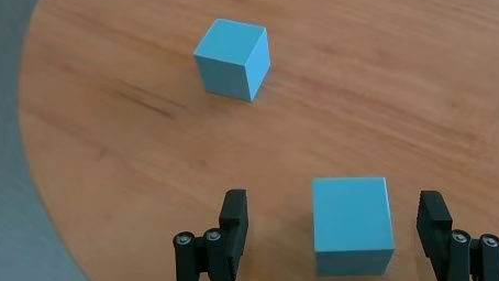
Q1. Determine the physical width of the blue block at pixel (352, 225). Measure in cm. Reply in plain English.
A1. Approximately 2.9 cm.

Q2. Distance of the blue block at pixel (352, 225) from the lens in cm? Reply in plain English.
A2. Approximately 16.1 cm.

